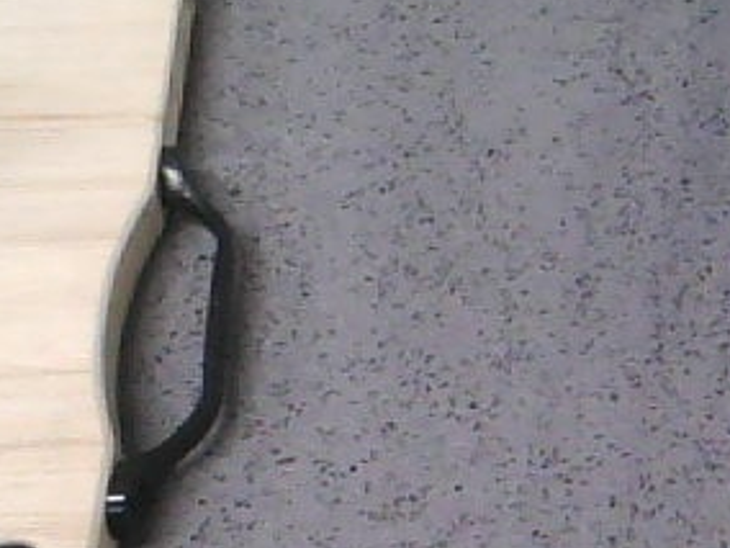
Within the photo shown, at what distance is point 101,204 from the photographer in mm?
337

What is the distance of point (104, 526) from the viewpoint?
279 millimetres

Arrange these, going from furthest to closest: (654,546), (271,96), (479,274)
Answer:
(271,96) → (479,274) → (654,546)

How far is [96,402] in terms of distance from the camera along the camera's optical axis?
297 millimetres

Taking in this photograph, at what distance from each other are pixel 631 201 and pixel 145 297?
0.13 metres

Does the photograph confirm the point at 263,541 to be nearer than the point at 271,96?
Yes

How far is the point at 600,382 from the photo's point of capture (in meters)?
0.31

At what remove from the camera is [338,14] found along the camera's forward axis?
0.41 m

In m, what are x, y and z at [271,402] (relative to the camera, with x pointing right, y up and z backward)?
(-0.023, -0.032, -0.315)

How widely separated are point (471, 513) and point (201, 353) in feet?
0.27

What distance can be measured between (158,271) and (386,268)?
0.198 ft

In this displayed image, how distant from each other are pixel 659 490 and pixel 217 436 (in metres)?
0.11

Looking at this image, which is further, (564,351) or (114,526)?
(564,351)

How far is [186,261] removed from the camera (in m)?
0.35

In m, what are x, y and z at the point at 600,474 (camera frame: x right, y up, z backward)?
(0.056, -0.048, -0.294)

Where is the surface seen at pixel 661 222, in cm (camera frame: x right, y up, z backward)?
(8.2, 1.4, -34.2)

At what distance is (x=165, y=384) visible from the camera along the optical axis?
0.32 metres

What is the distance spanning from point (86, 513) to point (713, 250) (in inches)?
6.82

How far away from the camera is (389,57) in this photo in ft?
1.29

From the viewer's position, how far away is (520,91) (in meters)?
0.38

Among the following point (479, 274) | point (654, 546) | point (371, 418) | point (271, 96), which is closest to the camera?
point (654, 546)

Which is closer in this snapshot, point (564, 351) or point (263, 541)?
point (263, 541)
